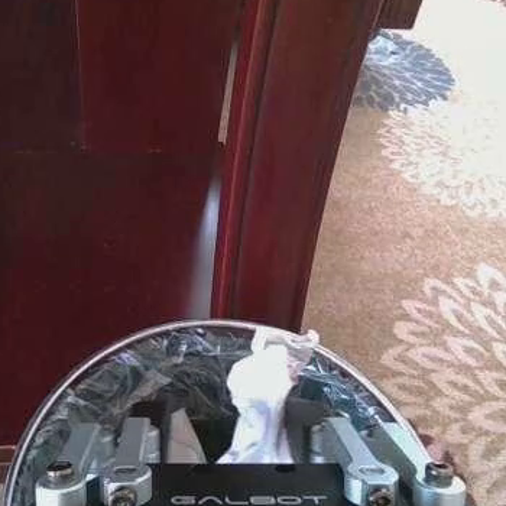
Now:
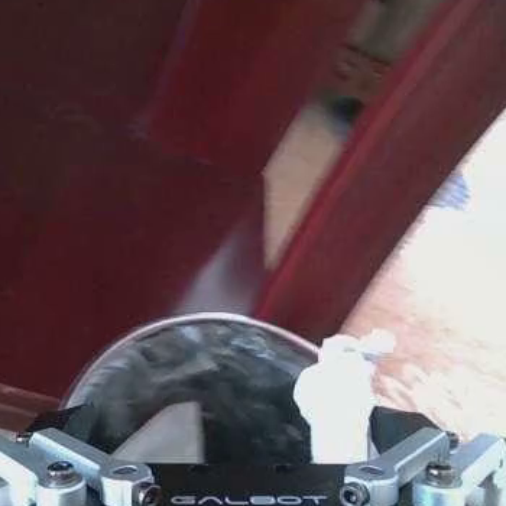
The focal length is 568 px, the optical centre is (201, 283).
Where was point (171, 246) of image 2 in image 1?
[142, 249]
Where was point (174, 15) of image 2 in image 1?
[65, 22]
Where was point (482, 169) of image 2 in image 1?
[458, 46]
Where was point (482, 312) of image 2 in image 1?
[494, 198]
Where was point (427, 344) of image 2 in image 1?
[442, 252]
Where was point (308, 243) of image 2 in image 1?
[236, 220]
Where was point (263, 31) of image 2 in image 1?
[158, 3]
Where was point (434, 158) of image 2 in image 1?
[324, 93]
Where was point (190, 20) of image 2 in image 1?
[82, 22]
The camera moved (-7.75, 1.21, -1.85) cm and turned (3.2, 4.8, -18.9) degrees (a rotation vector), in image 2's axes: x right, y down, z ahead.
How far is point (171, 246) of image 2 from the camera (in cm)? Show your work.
Same point in image 1: (142, 249)
Lens distortion: small
Without the rotation = (142, 249) rotated by (-3.2, -4.8, 18.9) degrees = (104, 255)
Parallax in x = 104 − 171 = -67 px
Pixels from centre = 104 − 201 = -97 px
Depth = (focal length × move right − pixels from centre × move ahead) ÷ parallax = (568 × (-7.75) − (-97) × (-1.85)) ÷ (-67) = (-4402 − 179.45) ÷ (-67) = -4581.45 ÷ (-67) = 68.4 cm
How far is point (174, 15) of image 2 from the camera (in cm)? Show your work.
Same point in image 1: (65, 22)
Lens distortion: small
Without the rotation = (65, 22) rotated by (-3.2, -4.8, 18.9) degrees = (106, 18)
Parallax in x = 106 − 174 = -68 px
Pixels from centre = 106 − 201 = -95 px
Depth = (focal length × move right − pixels from centre × move ahead) ÷ parallax = (568 × (-7.75) − (-95) × (-1.85)) ÷ (-68) = (-4402 − 175.75) ÷ (-68) = -4577.75 ÷ (-68) = 67.3 cm
